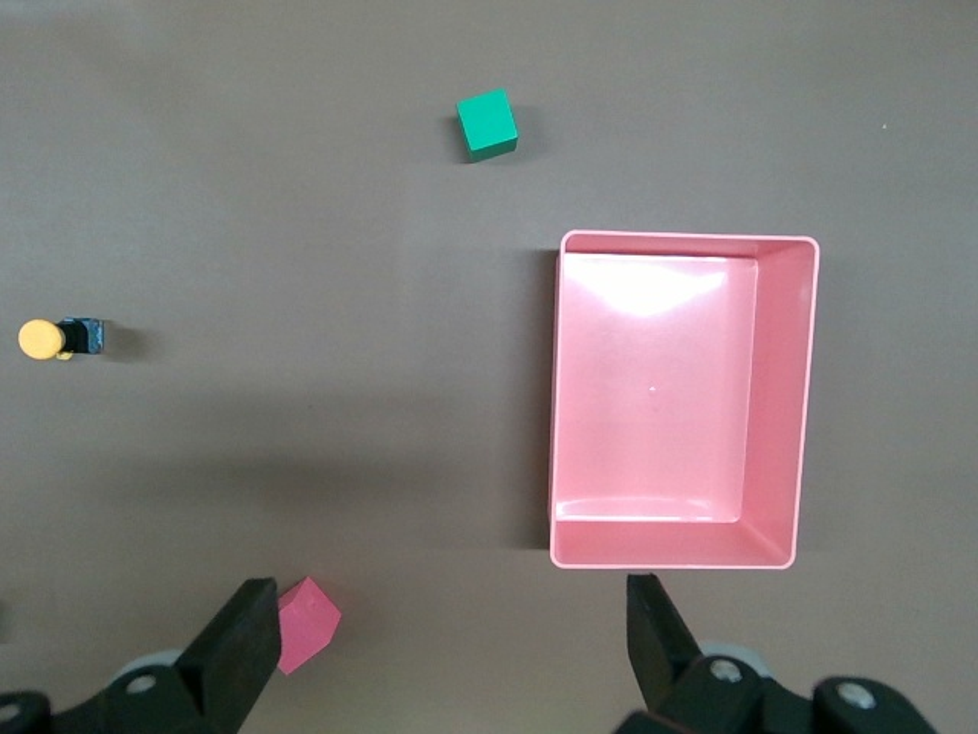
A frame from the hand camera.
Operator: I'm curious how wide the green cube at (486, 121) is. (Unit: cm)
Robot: 5.0 cm.
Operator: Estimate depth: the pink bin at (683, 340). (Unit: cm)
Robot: 65.1 cm.
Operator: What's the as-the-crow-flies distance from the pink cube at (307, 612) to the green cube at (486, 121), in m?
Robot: 0.535 m.
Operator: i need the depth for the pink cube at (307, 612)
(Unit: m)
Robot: 0.616 m.
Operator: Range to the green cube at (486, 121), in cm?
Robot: 58.2 cm.
